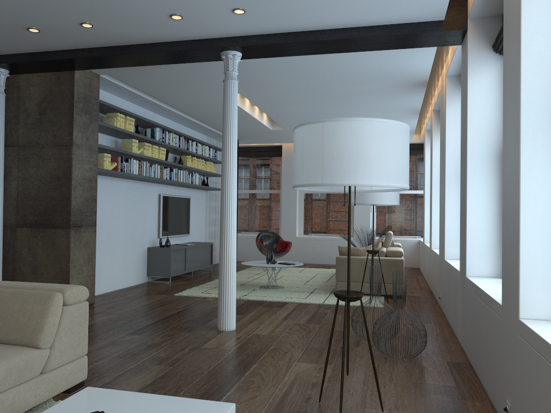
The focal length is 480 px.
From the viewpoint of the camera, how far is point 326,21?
14.5 ft

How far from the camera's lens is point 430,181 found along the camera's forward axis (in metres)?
8.26

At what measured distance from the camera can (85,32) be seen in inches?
188

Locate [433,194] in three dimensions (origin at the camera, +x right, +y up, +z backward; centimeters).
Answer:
(265, 20, -799)

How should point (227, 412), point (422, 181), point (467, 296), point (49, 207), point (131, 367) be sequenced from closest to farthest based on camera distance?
point (227, 412) < point (131, 367) < point (467, 296) < point (49, 207) < point (422, 181)

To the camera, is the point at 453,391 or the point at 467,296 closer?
the point at 453,391

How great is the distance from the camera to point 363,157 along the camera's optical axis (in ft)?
8.39

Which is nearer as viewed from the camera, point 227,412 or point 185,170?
point 227,412

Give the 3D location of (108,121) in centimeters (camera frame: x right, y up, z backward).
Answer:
(-234, 119, -668)

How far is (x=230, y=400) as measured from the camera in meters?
3.06

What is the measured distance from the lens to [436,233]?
7968 millimetres

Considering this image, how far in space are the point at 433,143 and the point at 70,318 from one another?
6.58 metres

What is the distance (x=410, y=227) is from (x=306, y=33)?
790cm

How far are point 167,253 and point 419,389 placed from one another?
5.71 meters

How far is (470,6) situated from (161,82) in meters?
4.03

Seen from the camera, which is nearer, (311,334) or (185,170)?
(311,334)

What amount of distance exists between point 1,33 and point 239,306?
4.06 m

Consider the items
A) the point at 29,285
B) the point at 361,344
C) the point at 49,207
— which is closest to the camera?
the point at 29,285

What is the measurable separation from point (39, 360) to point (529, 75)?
3.16 metres

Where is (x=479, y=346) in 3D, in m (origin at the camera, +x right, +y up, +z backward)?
(1.52, -1.04, -3.55)

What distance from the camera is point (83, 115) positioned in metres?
5.92

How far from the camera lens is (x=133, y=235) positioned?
7863mm

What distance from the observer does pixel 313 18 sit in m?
4.34
